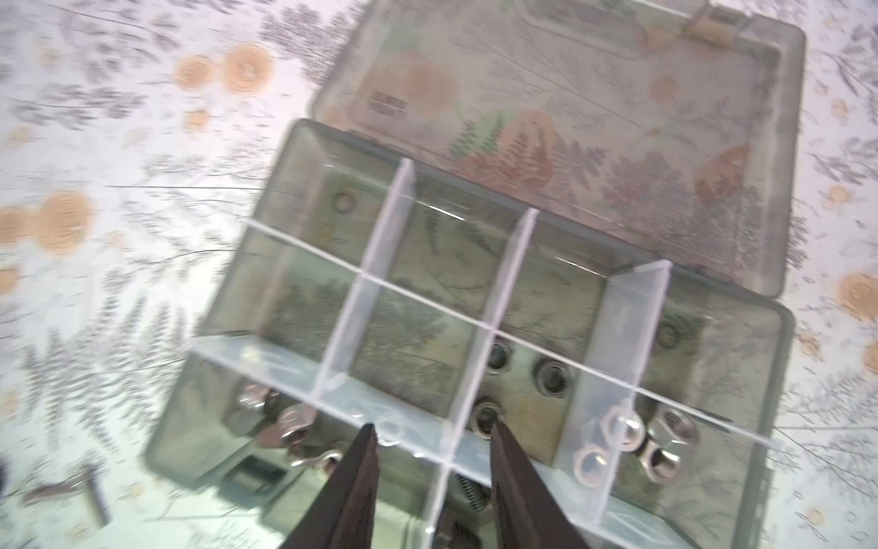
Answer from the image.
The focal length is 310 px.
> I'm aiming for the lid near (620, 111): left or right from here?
right
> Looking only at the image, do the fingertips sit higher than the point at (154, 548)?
yes
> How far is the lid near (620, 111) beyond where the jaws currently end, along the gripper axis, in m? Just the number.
0.196
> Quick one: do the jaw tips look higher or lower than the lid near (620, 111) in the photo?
lower
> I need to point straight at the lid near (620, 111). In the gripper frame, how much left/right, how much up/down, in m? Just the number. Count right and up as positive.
[0.139, 0.084]
